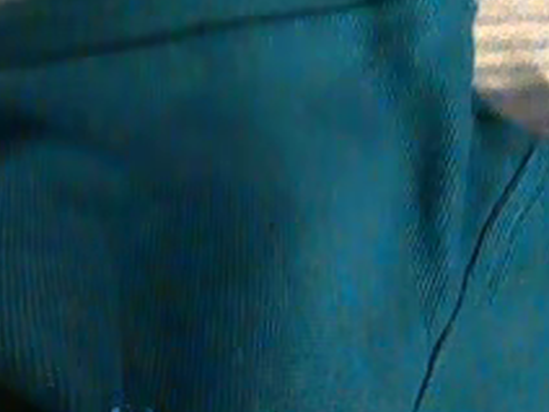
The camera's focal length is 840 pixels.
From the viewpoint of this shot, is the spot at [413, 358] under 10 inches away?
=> yes
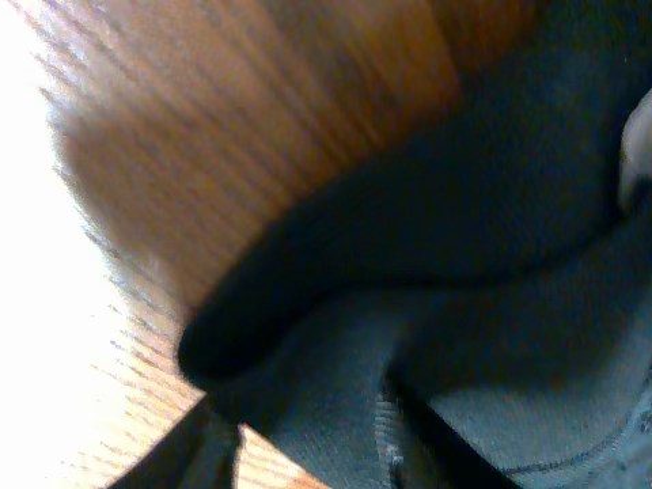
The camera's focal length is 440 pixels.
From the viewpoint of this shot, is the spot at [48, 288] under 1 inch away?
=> no
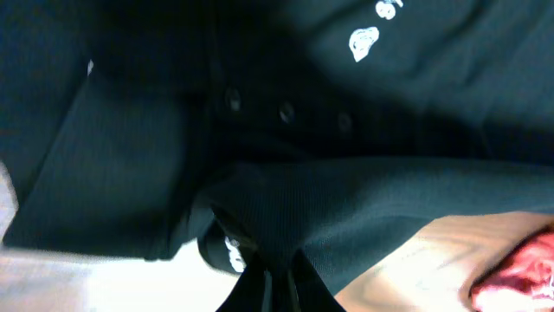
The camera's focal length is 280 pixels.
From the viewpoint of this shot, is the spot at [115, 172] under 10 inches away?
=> yes
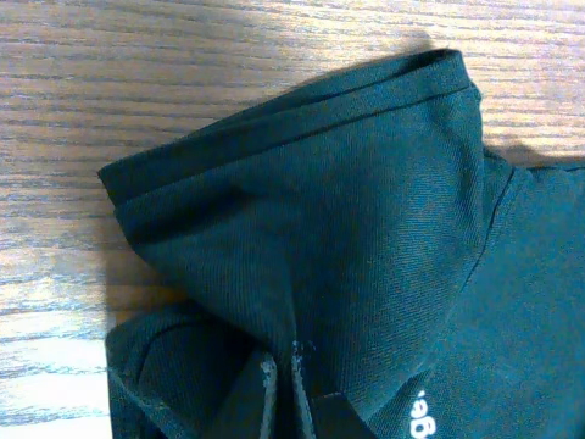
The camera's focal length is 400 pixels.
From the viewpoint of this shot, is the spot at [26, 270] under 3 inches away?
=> no
